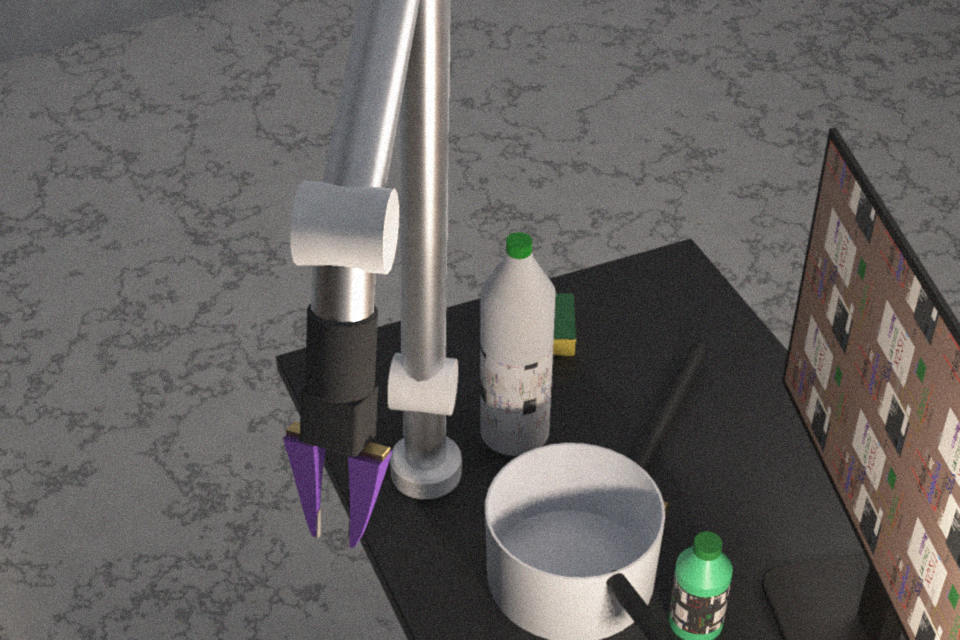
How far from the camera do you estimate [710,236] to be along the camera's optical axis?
11.316 feet

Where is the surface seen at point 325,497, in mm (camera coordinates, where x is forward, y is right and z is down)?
(2859, -292, 336)

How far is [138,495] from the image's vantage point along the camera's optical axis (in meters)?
2.863

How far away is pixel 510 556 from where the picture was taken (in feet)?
5.354

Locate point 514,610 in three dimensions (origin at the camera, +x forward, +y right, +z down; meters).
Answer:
(1.692, 0.039, 0.325)

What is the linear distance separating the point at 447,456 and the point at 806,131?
2.186 meters

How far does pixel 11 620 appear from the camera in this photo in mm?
2646

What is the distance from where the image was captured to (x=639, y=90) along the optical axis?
389.7 cm

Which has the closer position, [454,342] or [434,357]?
[434,357]

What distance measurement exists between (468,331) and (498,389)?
0.255 m

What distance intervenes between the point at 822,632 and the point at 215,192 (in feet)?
7.323

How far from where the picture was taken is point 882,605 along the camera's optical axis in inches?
64.08

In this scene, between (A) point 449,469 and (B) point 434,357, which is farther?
(A) point 449,469

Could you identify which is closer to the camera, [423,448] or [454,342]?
[423,448]

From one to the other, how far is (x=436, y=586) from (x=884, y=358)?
0.577 m

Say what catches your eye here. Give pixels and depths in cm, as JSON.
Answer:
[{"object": "pot", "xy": [574, 536], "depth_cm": 179.6}]

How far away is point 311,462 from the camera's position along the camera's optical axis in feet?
4.185

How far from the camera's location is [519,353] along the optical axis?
5.849 feet
